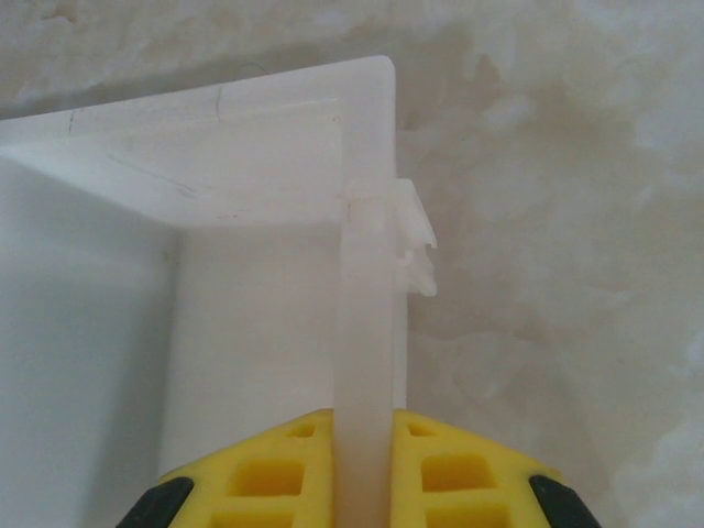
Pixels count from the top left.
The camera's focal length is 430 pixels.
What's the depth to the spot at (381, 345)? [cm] Roughly 8 cm
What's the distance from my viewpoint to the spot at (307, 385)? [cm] Roughly 16 cm
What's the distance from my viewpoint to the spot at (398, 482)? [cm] Roughly 6 cm
